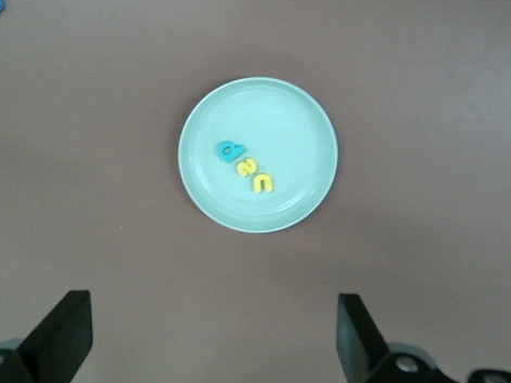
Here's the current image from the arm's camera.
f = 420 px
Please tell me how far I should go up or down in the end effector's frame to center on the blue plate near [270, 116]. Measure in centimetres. 5.9 up
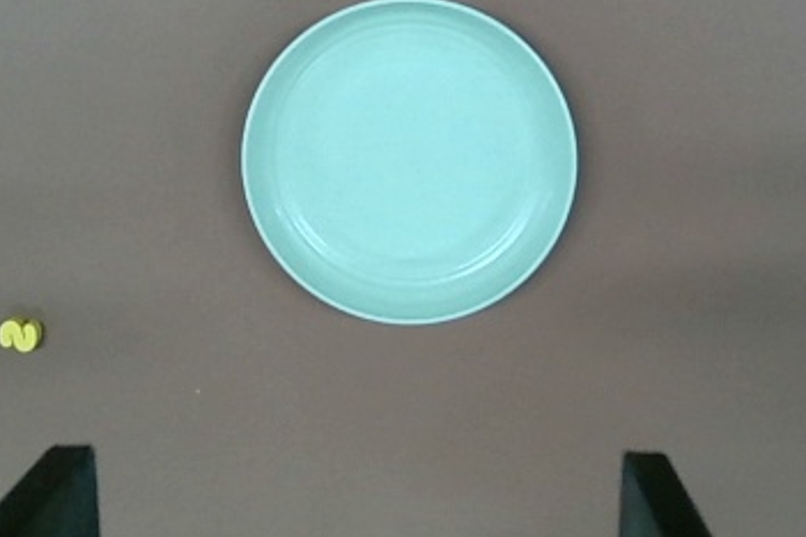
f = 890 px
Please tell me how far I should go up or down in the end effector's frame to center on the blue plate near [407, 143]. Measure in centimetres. 1.8 up
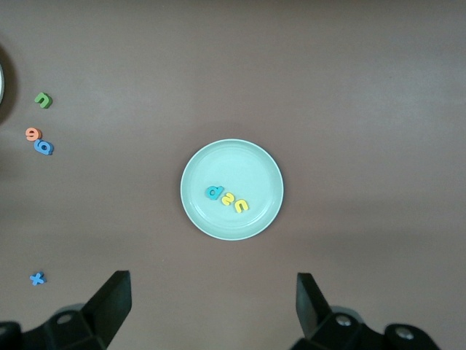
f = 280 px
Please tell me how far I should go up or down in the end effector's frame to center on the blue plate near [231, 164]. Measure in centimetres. 3.7 up
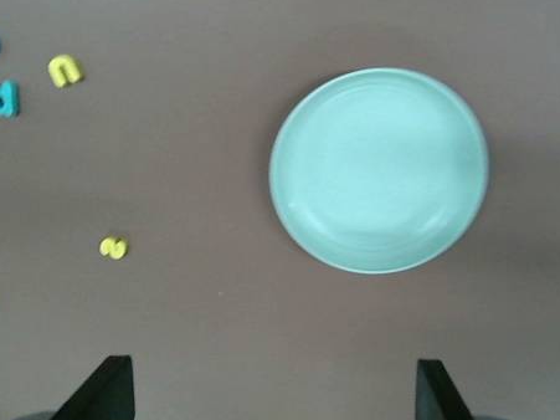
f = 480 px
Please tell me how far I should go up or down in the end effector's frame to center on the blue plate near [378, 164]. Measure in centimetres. 5.3 up
